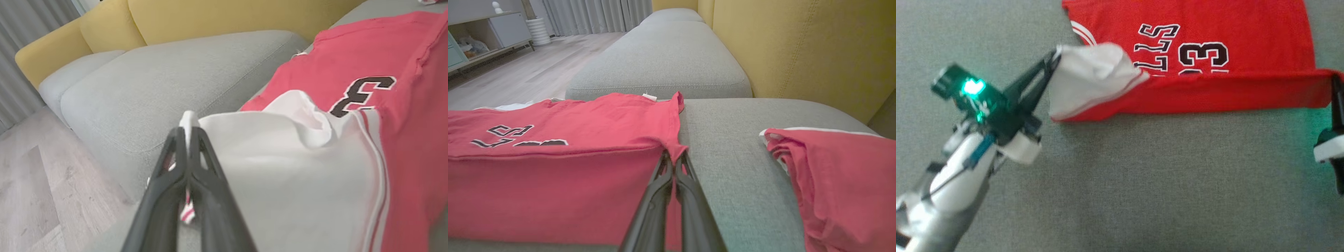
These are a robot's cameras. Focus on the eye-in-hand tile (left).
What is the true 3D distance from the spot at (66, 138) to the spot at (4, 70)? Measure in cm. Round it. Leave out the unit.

166

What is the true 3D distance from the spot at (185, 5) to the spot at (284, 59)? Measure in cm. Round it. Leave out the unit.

56

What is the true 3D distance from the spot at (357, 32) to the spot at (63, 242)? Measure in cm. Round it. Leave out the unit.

101

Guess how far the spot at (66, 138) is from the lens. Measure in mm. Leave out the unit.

1642

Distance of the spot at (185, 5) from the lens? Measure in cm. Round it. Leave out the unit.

101

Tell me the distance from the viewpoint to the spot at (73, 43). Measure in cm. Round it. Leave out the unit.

217

